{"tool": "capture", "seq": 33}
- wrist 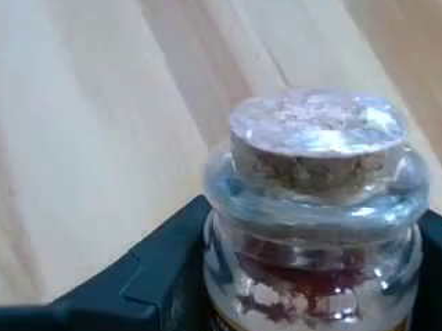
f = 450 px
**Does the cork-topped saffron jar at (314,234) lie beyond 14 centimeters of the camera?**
No.

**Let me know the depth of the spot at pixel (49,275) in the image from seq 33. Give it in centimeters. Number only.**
18.8

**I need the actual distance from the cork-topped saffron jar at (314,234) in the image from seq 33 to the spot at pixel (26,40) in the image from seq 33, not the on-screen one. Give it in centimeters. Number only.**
18.3

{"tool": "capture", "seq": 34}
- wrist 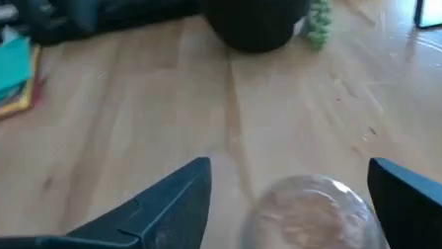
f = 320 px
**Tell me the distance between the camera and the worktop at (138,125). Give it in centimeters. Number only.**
22.7

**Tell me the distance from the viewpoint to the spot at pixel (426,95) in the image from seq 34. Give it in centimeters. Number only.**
18.4

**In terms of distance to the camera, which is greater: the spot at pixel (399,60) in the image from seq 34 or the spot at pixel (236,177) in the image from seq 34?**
spot at pixel (399,60) in the image from seq 34

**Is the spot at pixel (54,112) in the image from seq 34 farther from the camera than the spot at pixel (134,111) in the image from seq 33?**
Yes.

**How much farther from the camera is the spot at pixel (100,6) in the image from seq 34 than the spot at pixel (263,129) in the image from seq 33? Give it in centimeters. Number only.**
30.2

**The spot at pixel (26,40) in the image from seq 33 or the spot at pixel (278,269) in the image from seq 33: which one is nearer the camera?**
spot at pixel (278,269) in the image from seq 33

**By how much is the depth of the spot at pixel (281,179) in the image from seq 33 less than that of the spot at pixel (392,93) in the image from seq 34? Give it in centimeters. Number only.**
12.2

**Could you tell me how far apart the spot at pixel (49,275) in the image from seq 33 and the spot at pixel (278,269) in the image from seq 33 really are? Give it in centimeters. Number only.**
14.2

